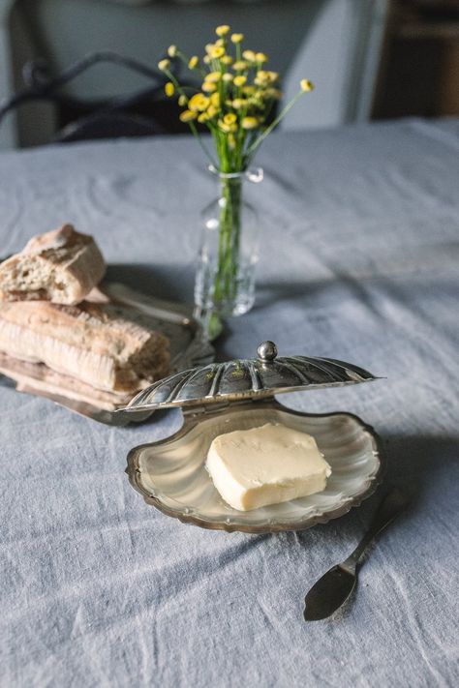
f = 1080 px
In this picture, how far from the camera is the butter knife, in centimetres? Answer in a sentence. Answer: It's 59.2 centimeters away.
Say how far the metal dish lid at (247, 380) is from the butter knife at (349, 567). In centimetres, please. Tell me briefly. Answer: Looks like 11.6 centimeters.
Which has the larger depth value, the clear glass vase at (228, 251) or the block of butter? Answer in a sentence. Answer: That's the clear glass vase.
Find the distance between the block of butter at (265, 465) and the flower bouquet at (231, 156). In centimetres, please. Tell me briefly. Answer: Roughly 27.1 centimeters in a straight line.
